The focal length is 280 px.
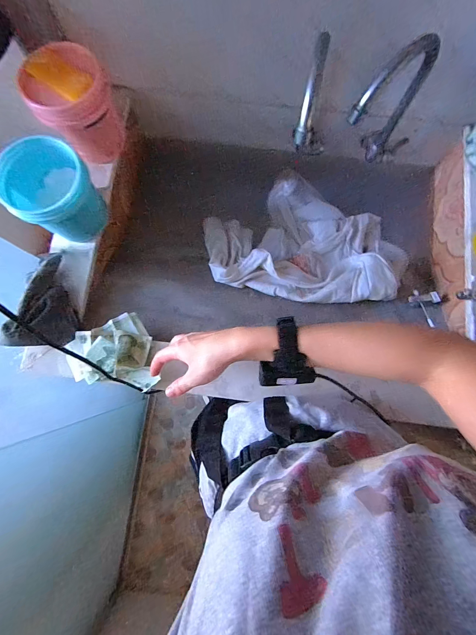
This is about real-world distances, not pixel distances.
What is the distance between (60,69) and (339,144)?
0.504m

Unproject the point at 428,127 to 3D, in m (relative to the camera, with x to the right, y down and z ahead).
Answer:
(0.400, -0.398, 0.593)

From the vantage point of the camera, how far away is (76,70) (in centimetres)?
41.4

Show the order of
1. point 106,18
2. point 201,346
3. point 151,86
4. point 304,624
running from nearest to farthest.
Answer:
point 304,624, point 201,346, point 106,18, point 151,86

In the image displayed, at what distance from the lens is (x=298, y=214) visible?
0.644 metres

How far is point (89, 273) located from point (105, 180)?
7.07 inches

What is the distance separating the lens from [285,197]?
650 mm

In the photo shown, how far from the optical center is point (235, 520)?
21.1 centimetres

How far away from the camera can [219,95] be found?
0.571m

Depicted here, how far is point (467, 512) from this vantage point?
167mm

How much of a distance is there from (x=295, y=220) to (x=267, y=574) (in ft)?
2.023

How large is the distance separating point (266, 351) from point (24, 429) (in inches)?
23.24

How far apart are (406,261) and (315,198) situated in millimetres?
247

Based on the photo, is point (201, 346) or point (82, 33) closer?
point (201, 346)

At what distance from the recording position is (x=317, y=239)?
2.038 feet

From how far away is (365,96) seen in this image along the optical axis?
0.391 meters

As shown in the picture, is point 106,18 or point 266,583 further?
point 106,18

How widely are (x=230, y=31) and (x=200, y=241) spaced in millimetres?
370

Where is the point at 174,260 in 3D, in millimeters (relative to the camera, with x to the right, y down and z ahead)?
(-137, -122, 612)

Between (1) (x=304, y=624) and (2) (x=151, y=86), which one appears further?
(2) (x=151, y=86)

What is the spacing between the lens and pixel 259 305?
0.554 meters

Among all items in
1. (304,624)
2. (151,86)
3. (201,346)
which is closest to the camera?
(304,624)

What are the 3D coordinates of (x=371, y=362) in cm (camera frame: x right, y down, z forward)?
(13.6, 4.5, 28.8)
